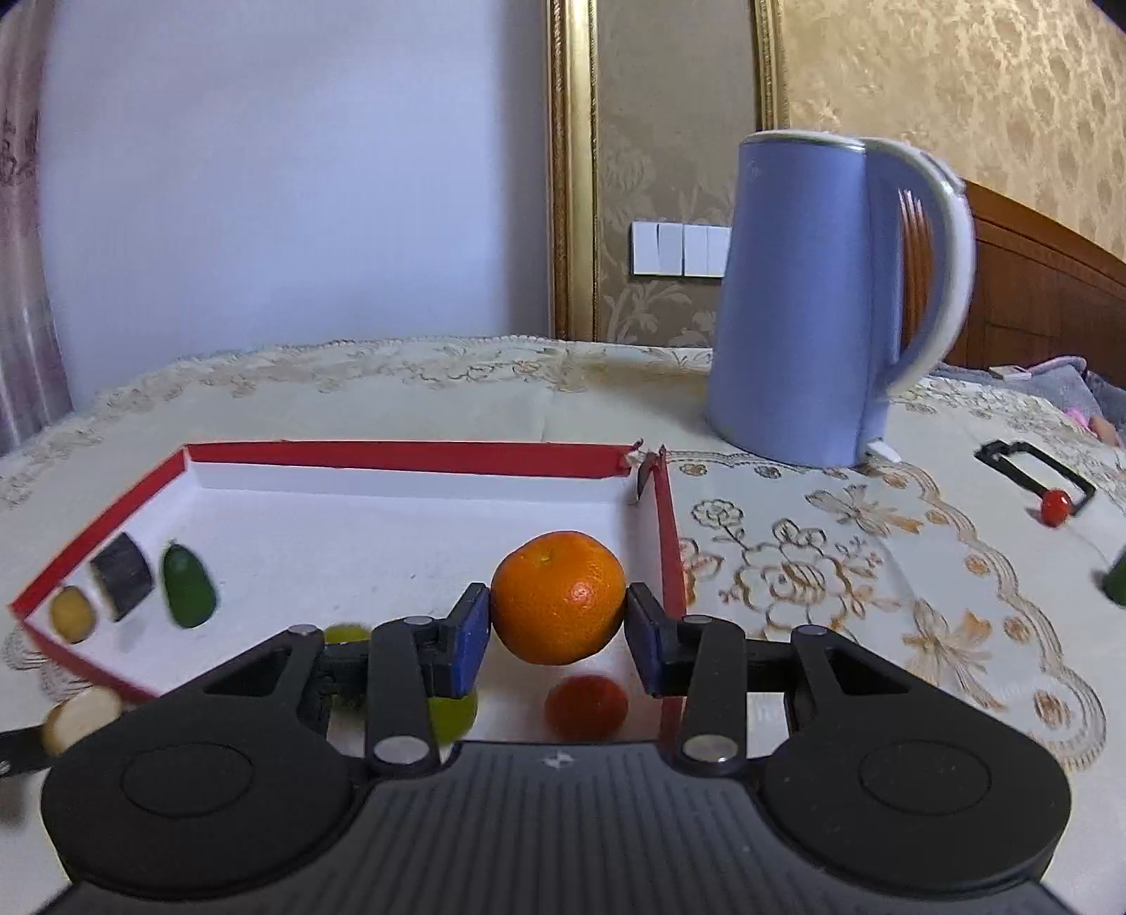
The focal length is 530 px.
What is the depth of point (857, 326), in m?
0.290
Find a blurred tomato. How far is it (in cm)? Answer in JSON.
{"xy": [586, 708], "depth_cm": 15.2}
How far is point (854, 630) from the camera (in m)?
0.199
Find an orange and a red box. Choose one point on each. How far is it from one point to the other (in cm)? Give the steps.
Orange: pixel (558, 597), depth ≈ 12.3 cm
Red box: pixel (395, 458), depth ≈ 29.0 cm
Difference in the image plane ≈ 10.0 cm
Depth difference = 29.0 - 12.3 = 16.7 cm
Straight-line distance = √(difference in the image plane² + depth difference²) = √(10.0² + 16.7²) = 19.5 cm
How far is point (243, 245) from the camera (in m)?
0.800
